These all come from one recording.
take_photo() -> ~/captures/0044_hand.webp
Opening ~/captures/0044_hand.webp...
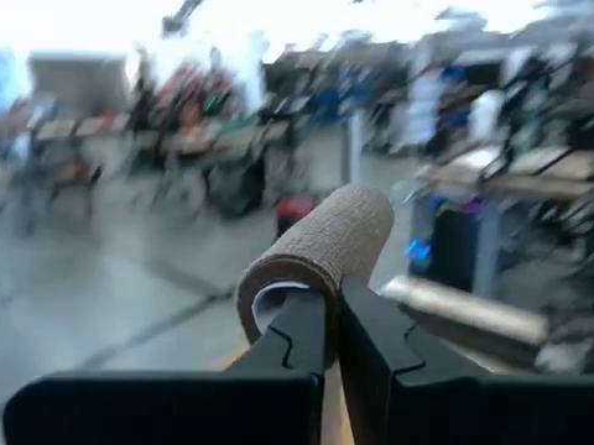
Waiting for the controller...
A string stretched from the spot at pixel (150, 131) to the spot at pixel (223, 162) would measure 0.76 meters.
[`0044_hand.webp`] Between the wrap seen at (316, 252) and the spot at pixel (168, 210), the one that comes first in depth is the wrap seen at (316, 252).
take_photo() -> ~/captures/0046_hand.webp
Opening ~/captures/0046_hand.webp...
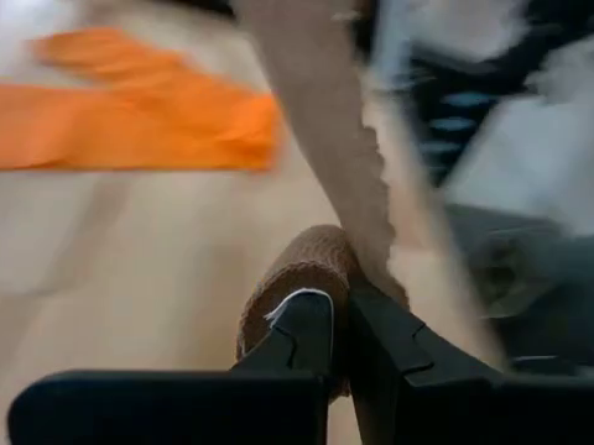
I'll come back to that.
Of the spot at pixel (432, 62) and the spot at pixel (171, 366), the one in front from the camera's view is the spot at pixel (171, 366).
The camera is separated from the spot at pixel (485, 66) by 0.62 meters.
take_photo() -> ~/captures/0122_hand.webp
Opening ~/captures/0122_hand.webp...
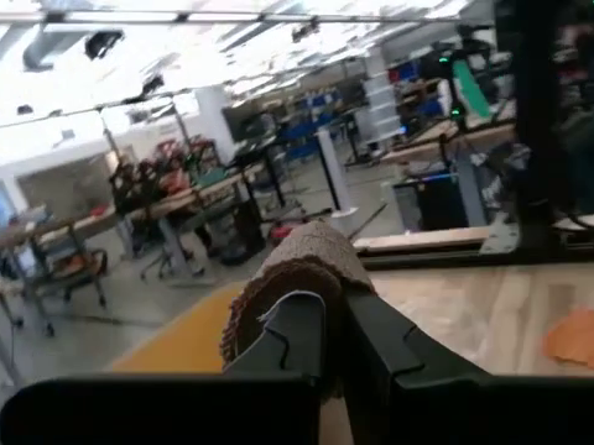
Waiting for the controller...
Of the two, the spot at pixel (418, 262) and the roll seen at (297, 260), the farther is the spot at pixel (418, 262).
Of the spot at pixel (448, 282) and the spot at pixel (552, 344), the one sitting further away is the spot at pixel (448, 282).
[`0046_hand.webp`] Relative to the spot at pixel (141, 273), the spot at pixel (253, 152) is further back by 0.11 meters.
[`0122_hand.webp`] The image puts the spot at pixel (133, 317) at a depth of 3.55 meters.
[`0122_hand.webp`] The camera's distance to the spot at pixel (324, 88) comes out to 5.03 meters.
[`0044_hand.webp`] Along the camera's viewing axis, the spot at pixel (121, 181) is 4.67 meters out.
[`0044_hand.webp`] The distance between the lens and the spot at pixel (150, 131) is 3.91 meters.
